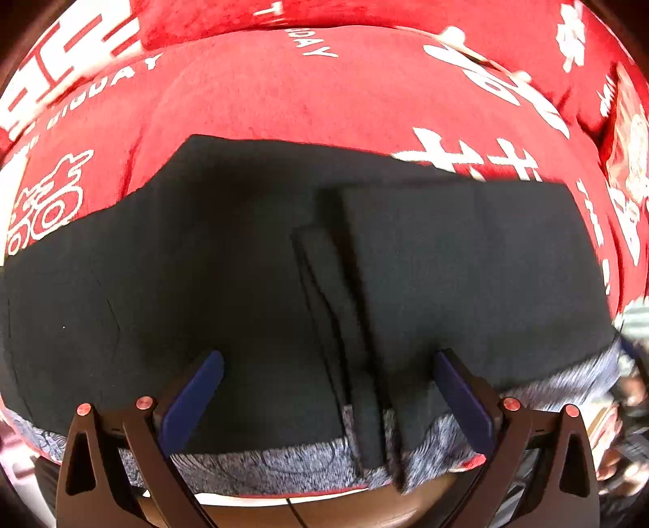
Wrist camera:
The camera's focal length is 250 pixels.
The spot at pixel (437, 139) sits 165 mm from the camera.
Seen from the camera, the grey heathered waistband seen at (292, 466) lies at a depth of 102 mm.
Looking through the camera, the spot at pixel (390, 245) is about 106 mm away.
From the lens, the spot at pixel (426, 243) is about 110 mm away.
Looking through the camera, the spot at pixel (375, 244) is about 106 mm away.
